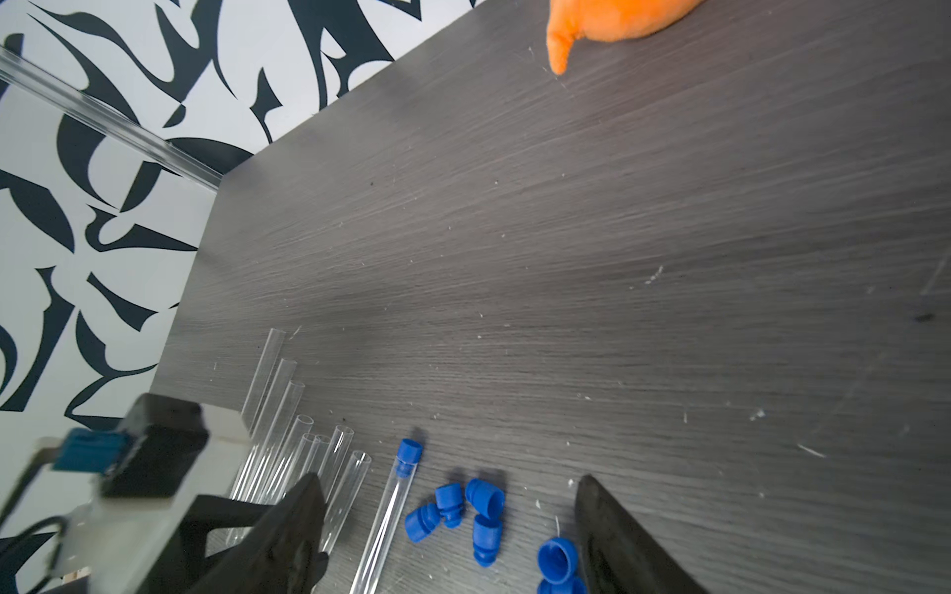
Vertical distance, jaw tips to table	4.2 inches
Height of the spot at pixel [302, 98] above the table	1.0 inches
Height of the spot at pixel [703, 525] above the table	0.0 inches
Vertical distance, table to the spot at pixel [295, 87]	1.7 inches
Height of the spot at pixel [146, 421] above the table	5.9 inches
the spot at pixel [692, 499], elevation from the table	0.0 inches
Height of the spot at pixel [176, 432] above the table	5.5 inches
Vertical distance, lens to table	7.7 inches
